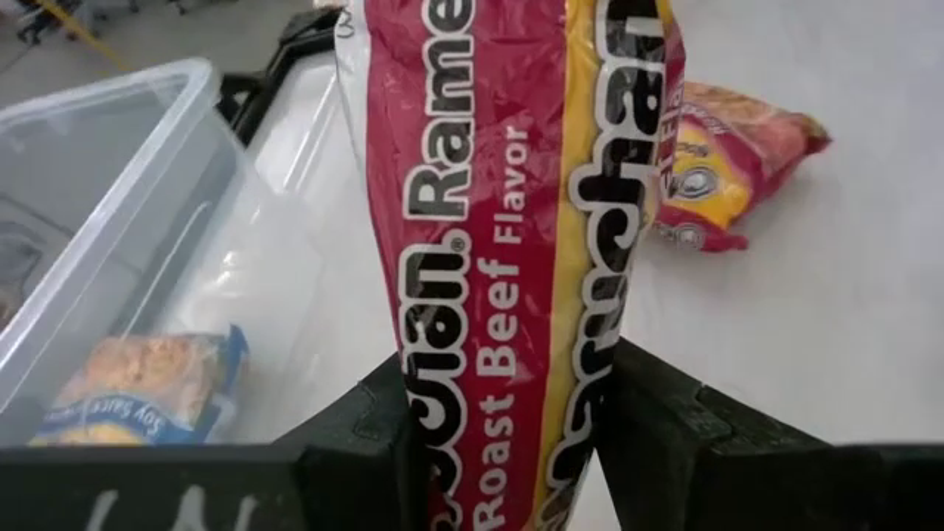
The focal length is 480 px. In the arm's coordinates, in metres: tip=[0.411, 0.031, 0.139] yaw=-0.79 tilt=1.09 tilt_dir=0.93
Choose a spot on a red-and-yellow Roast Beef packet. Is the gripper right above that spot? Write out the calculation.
Red-and-yellow Roast Beef packet: at (509, 250)
Going straight down, the gripper lands at: (520, 353)
Offset right in the image: about 0.008 m (as if seen from straight overhead; perspective puts the point's pixel left of the landing spot)
Offset up in the image: about -0.012 m (as if seen from straight overhead; perspective puts the point's pixel above the landing spot)
Image right, in the arm's axes = (cos(yaw), sin(yaw)) = (cos(-0.79), sin(-0.79)) = (0.704, -0.710)
Image up, in the arm's axes = (-sin(yaw), cos(yaw)) = (0.710, 0.704)
Move = offset right * image right + offset up * image up = 0.008 * (0.704, -0.710) + (-0.012) * (0.710, 0.704) = (-0.003, -0.014) m
New position = tip + move = (0.411, 0.031) + (-0.003, -0.014) = (0.408, 0.017) m
Length of the move = sqrt((-0.003)^2 + (-0.014)^2) = 0.014 m
Lined up (within 0.02 m)? 0.014 < 0.02, so yes
